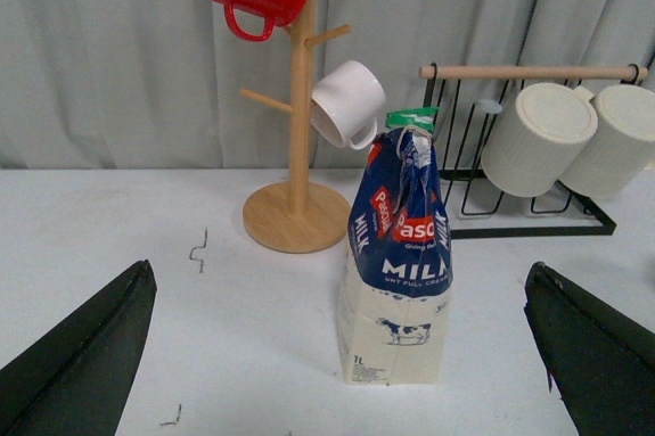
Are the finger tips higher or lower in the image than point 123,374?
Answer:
In the image, the finger tips appear higher than point 123,374.
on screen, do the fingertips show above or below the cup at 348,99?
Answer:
In the image, the fingertips are below the cup at 348,99.
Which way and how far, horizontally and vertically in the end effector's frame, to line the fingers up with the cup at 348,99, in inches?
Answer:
Move the gripper 1.9 inches right and 3.7 inches down.
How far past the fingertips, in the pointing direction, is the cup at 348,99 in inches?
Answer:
13.6 inches more.
